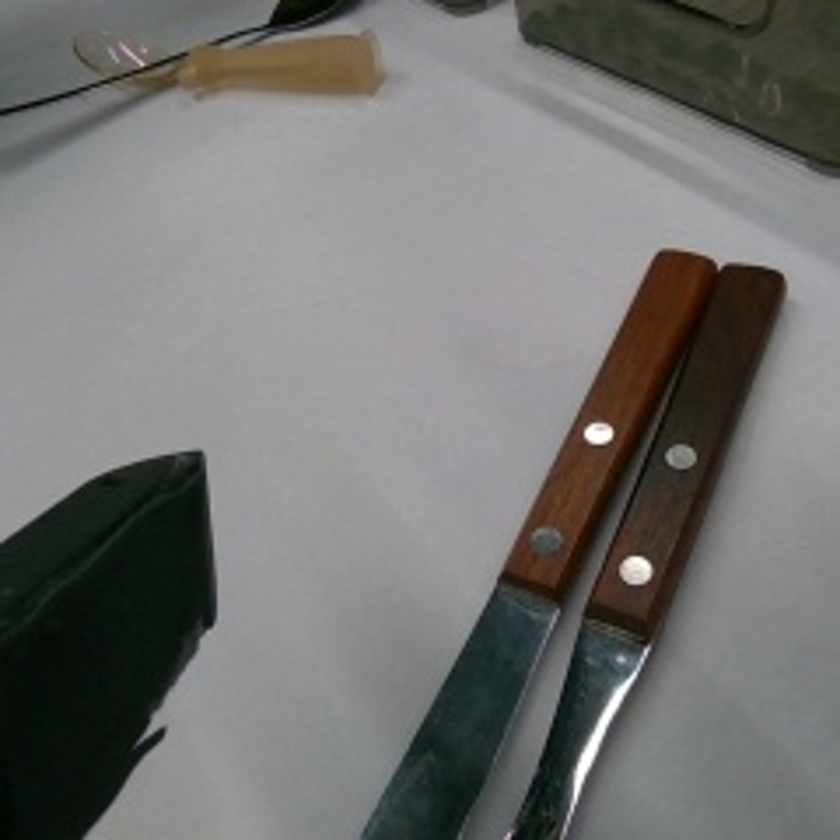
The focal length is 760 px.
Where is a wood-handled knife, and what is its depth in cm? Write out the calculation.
Location: (649, 551)
Edges: (615, 544), (680, 570)
Span in pixels = sqrt((680 - 615)^2 + (570 - 544)^2) = 70 px
Actual span ≈ 1.2 cm
Depth = focal length * actual span / span in pixels = 760 * 1.2 / 70 = 13.0 cm
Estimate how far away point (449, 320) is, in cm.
19.7
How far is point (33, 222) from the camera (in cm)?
25.6
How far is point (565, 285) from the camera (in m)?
0.200
